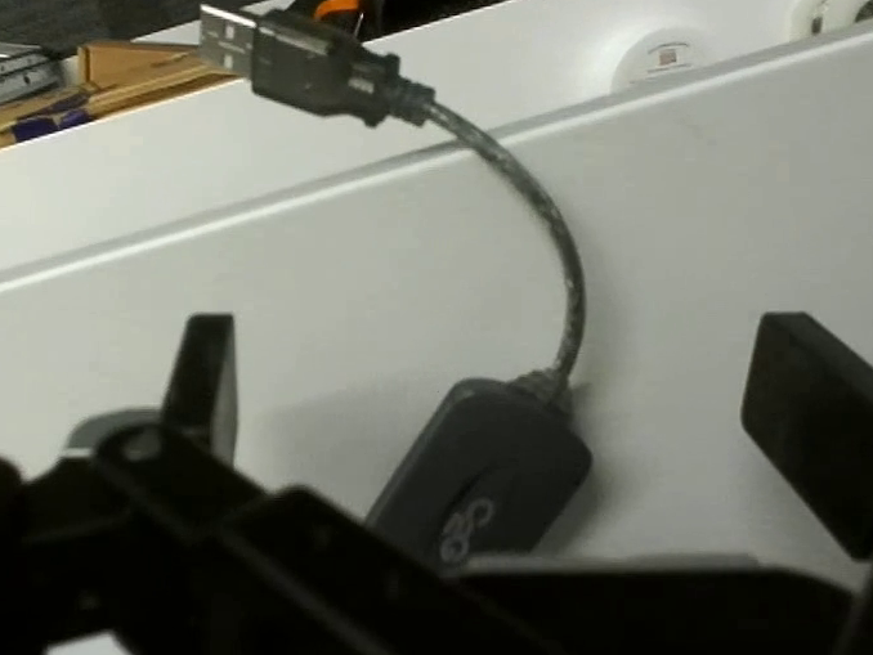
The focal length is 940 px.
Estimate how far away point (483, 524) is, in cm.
19.6
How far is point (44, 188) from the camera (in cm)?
50.4
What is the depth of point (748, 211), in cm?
19.2
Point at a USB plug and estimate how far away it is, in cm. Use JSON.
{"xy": [310, 70], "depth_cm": 18.2}
